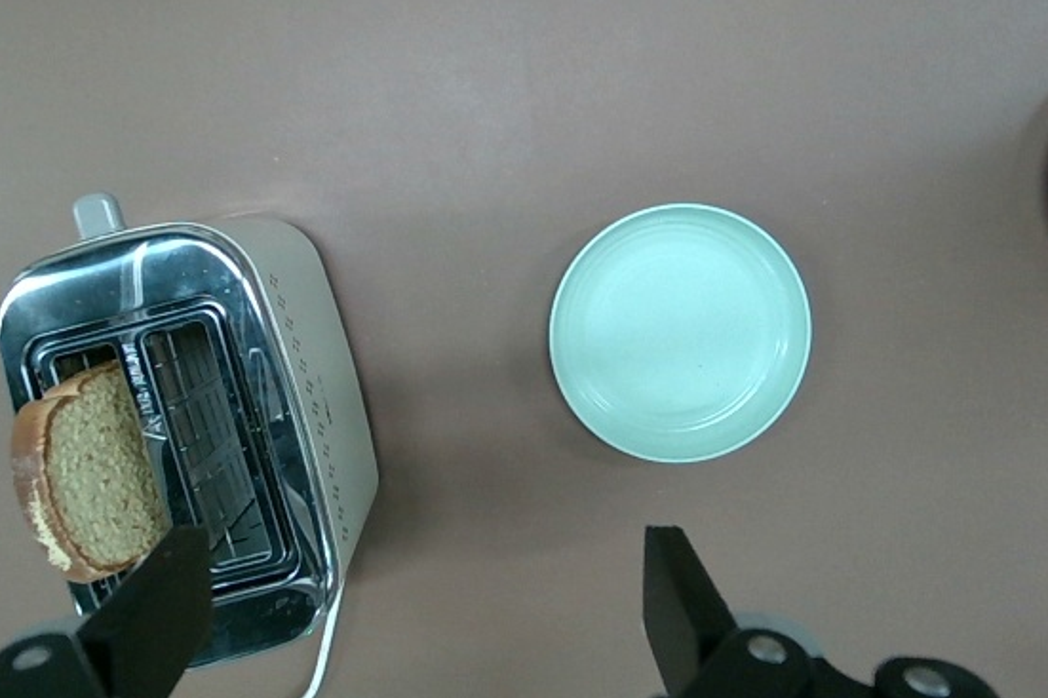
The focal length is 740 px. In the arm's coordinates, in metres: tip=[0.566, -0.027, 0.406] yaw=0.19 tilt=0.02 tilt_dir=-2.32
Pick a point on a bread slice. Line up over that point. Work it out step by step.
Bread slice: at (82, 472)
Going straight down, the gripper lands at: (474, 288)
Error right in the picture ≈ -0.198 m
Error up in the picture ≈ -0.064 m
Picture right, in the arm's axes = (cos(yaw), sin(yaw)) = (cos(0.19), sin(0.19)) = (0.982, 0.189)
Picture up, in the arm's axes = (-sin(yaw), cos(yaw)) = (-0.189, 0.982)
Move = error right * picture right + error up * picture up = -0.198 * (0.982, 0.189) + (-0.064) * (-0.189, 0.982) = (-0.182, -0.100) m
Goal = tip + move = (0.566, -0.027) + (-0.182, -0.100) = (0.384, -0.127) m
Length of the move = sqrt((-0.182)^2 + (-0.100)^2) = 0.208 m
Lined up before the move (within 0.02 m)? 0.208 >= 0.02, so no
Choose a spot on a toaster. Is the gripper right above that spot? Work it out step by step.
Toaster: at (213, 312)
Going straight down, the gripper lands at: (474, 288)
Error right in the picture ≈ -0.136 m
Error up in the picture ≈ 0.014 m (as if seen from straight overhead; perspective puts the point's pixel below the landing spot)
Picture right, in the arm's axes = (cos(yaw), sin(yaw)) = (cos(0.19), sin(0.19)) = (0.982, 0.189)
Picture up, in the arm's axes = (-sin(yaw), cos(yaw)) = (-0.189, 0.982)
Move = error right * picture right + error up * picture up = -0.136 * (0.982, 0.189) + 0.014 * (-0.189, 0.982) = (-0.136, -0.012) m
Goal = tip + move = (0.566, -0.027) + (-0.136, -0.012) = (0.430, -0.039) m
Length of the move = sqrt((-0.136)^2 + (-0.012)^2) = 0.137 m
Lined up (within 0.02 m)? 0.137 >= 0.02, so no
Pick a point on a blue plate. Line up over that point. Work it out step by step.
Blue plate: at (683, 316)
Going straight down, the gripper lands at: (474, 288)
Error right in the picture ≈ 0.162 m
Error up in the picture ≈ -0.024 m
Picture right, in the arm's axes = (cos(yaw), sin(yaw)) = (cos(0.19), sin(0.19)) = (0.982, 0.189)
Picture up, in the arm's axes = (-sin(yaw), cos(yaw)) = (-0.189, 0.982)
Move = error right * picture right + error up * picture up = 0.162 * (0.982, 0.189) + (-0.024) * (-0.189, 0.982) = (0.164, 0.007) m
Goal = tip + move = (0.566, -0.027) + (0.164, 0.007) = (0.730, -0.020) m
Length of the move = sqrt(0.164^2 + 0.007^2) = 0.164 m
Lined up before the move (within 0.02 m)? 0.164 >= 0.02, so no
